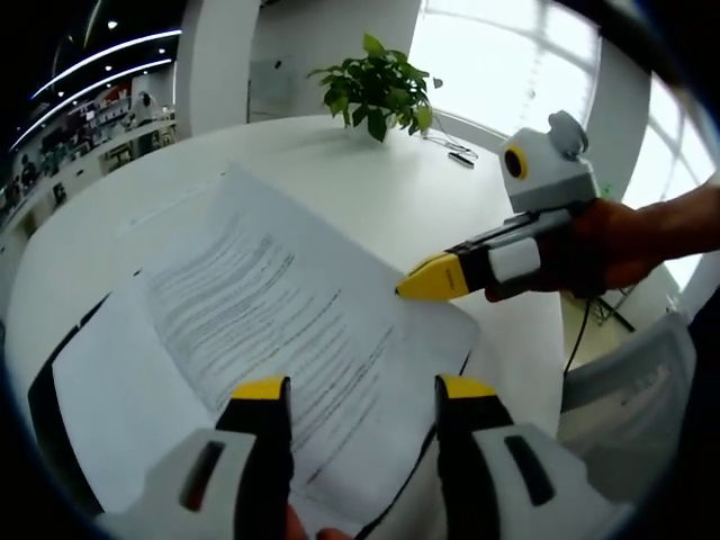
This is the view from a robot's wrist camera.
Depth estimate for the spot at <451, 214>, please. Give it in metres. Just the number. -> 0.383
Could you estimate how far the spot at <495, 207> is from the camera (metres)? Just the number. -> 0.469
So how far away from us is the spot at <234, 188> in this picture (metres)? Just the number. -> 0.328
How far off is the spot at <270, 133> from whoever took this picture (metres)? Just the number. -> 0.672
